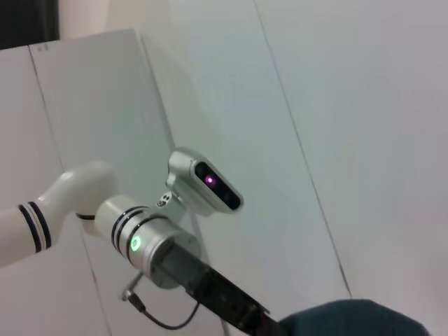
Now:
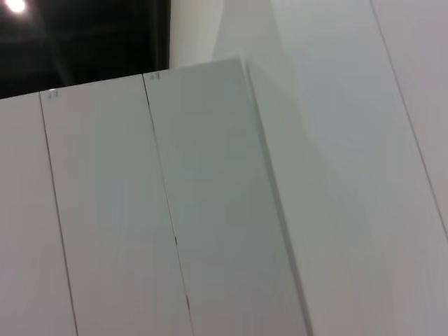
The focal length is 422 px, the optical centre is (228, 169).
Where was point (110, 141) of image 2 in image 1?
out of view
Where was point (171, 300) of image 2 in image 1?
[79, 277]
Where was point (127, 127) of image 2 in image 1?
[15, 103]
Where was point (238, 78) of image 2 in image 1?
[133, 49]
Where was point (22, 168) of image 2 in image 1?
out of view
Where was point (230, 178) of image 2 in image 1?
[132, 151]
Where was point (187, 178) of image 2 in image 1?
[87, 154]
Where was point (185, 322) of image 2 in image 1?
[96, 296]
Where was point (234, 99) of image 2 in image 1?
[131, 71]
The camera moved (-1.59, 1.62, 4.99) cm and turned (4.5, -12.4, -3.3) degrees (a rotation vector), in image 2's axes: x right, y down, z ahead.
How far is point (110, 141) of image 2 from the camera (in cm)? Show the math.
In image 1: out of view, so can't triangulate
Depth ≈ 158.6 cm
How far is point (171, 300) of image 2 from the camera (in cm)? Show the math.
In image 1: (79, 277)
Lens distortion: small
Without the rotation = (79, 277) rotated by (-4.5, 12.4, 3.3) degrees = (167, 301)
Shift in x = 167 - 171 = -4 px, too small to triangulate
Depth ≈ 147.8 cm
